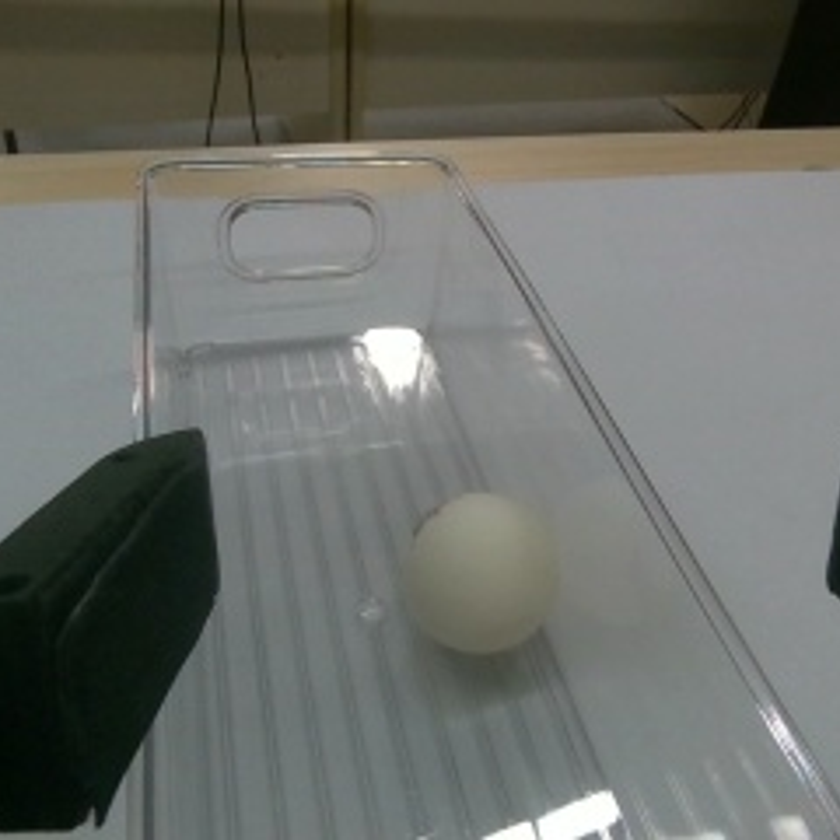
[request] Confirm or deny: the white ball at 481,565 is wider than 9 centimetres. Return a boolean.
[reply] False
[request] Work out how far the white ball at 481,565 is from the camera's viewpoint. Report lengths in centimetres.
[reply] About 18.8 centimetres
